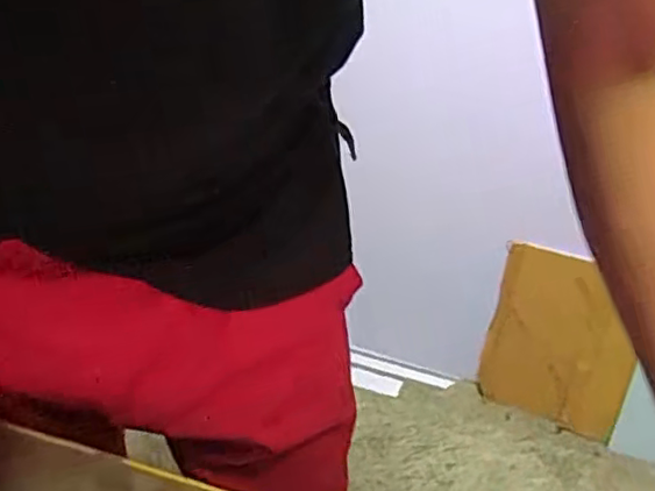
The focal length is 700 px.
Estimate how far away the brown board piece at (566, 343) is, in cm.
136.2
